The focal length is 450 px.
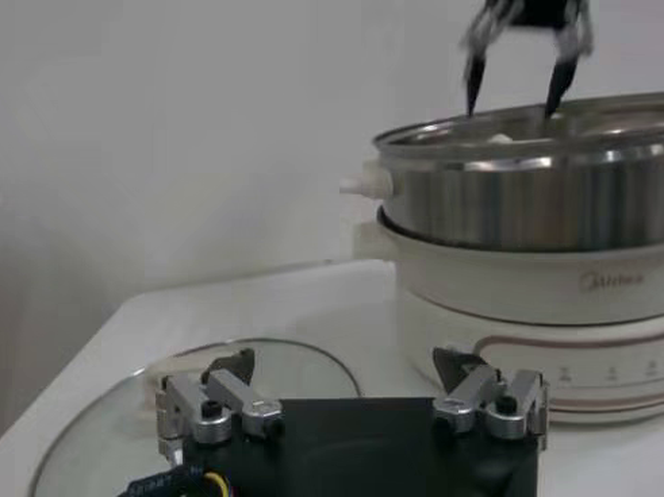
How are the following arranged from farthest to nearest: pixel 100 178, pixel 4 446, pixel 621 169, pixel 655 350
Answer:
pixel 100 178, pixel 4 446, pixel 655 350, pixel 621 169

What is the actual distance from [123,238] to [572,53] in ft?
2.192

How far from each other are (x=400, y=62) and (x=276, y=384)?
0.486 meters

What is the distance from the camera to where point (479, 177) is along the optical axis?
0.293 metres

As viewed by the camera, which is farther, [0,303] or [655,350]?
[0,303]

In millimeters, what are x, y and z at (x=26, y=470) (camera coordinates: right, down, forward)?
(-268, 194, 377)

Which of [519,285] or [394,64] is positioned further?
[394,64]

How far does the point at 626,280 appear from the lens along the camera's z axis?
28.9 centimetres

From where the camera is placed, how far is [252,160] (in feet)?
2.269

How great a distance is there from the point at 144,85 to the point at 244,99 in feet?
0.487

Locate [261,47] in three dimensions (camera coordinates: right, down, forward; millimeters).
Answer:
(-102, -290, 641)

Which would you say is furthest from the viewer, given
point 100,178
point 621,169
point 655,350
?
point 100,178

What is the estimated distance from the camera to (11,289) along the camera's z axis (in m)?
0.740

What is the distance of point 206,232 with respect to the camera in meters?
0.725

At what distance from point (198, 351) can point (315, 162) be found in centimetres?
33.7

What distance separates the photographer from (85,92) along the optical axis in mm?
649

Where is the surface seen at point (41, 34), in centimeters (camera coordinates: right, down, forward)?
(-41.6, -30.6, 62.2)

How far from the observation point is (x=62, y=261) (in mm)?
729

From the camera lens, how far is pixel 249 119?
2.205 ft

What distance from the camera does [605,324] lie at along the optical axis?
0.303m

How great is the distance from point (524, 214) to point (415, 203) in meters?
0.082

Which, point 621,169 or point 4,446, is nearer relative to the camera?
point 621,169

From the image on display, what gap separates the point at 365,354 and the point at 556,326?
21.6cm
